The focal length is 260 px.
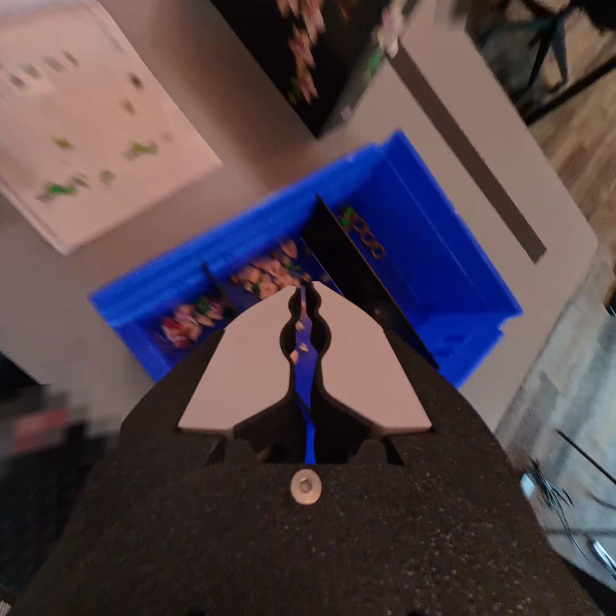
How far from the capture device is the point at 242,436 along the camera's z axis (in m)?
0.064

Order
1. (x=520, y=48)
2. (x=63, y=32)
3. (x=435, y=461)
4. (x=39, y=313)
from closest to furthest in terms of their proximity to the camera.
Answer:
(x=435, y=461), (x=39, y=313), (x=63, y=32), (x=520, y=48)

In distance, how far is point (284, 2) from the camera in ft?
0.782

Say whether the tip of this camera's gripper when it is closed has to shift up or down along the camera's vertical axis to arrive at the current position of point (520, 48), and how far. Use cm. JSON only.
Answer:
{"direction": "up", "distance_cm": 160.5}

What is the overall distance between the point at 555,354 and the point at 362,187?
6.060 feet

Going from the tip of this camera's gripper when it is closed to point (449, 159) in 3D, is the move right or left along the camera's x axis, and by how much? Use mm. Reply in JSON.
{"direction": "right", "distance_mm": 218}

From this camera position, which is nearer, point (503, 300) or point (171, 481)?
point (171, 481)

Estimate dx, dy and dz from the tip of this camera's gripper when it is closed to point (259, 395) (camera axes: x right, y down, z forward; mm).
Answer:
(-12, 34, -73)

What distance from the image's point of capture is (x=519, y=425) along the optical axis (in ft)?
4.406

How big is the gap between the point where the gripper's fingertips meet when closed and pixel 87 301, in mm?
216

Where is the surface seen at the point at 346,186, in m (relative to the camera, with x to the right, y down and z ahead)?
(0.039, -0.123, 0.262)

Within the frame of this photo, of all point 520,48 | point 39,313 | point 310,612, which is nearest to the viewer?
point 310,612

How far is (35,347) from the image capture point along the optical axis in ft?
0.712

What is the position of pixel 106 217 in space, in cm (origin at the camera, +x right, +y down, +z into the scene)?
(-18.9, -8.5, 24.3)

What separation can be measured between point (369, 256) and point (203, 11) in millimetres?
336

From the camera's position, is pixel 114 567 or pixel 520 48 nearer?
pixel 114 567

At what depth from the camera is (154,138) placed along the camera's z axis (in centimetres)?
26.4

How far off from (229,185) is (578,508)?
2300 millimetres

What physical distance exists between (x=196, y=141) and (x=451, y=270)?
307 millimetres

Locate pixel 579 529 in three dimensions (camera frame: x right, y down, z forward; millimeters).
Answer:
(1470, 1197, 1399)

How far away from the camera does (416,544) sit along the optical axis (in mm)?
43

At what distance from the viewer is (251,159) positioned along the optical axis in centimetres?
29.5

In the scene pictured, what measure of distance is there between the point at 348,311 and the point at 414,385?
0.039 meters

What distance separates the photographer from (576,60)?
1.802 m

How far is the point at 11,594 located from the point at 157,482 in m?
0.365

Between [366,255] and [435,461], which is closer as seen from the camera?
[435,461]

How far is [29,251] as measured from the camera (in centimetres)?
22.2
